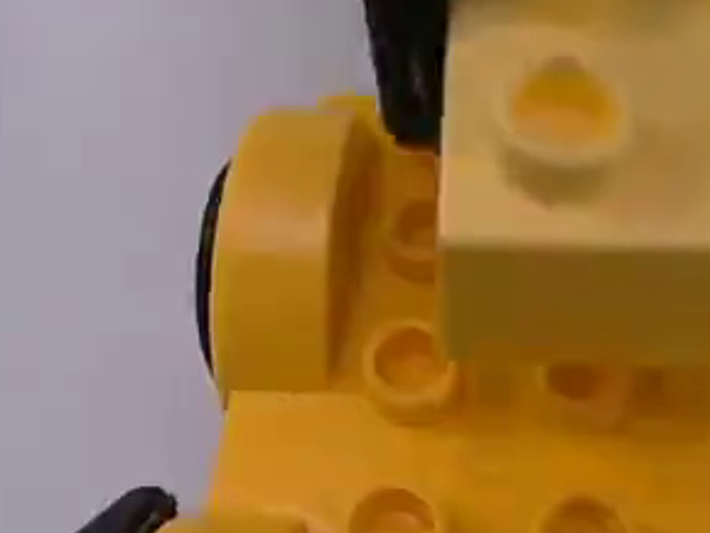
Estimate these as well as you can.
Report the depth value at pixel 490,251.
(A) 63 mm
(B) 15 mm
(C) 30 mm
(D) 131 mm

A

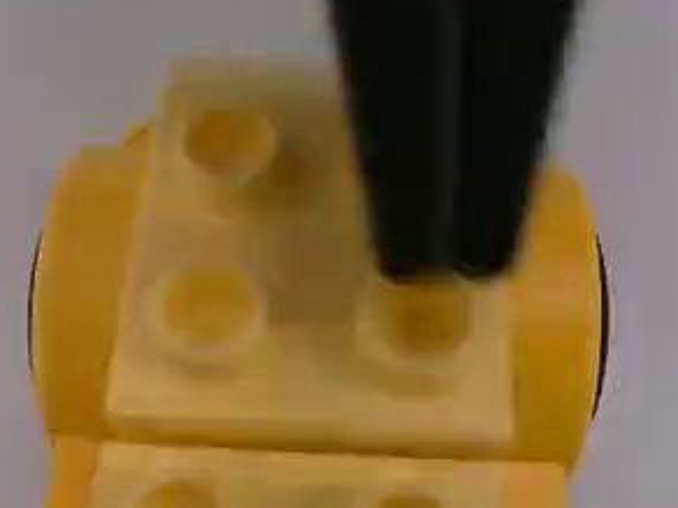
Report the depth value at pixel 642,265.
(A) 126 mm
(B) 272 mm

A

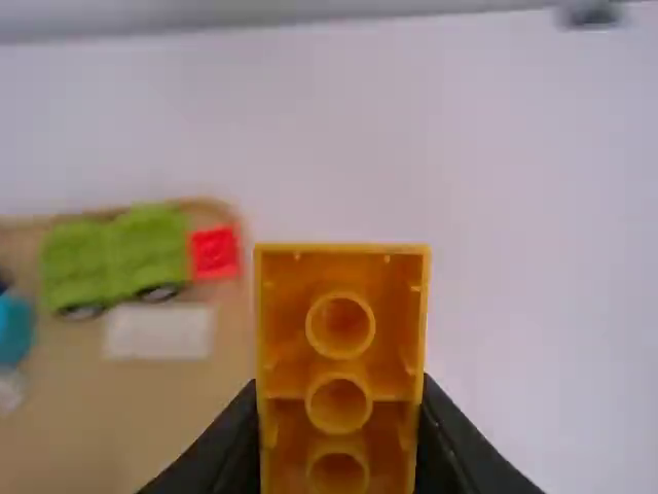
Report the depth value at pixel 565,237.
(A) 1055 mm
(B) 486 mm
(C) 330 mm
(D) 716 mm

C

